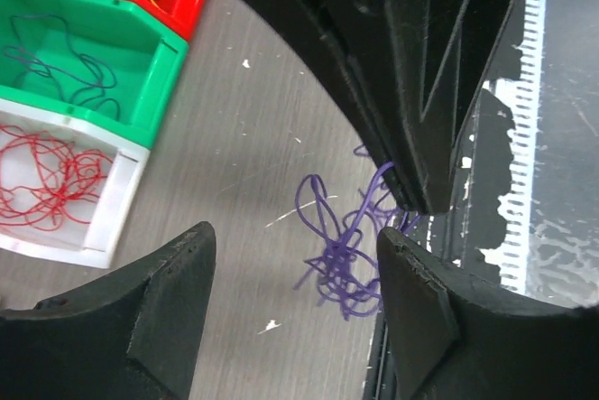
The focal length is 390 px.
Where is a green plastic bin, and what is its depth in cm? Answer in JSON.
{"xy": [116, 33], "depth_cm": 40.5}
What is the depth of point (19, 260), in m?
0.39
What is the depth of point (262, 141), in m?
0.42
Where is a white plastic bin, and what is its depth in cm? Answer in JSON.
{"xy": [23, 239], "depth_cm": 32.1}
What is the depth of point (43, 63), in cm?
42.3
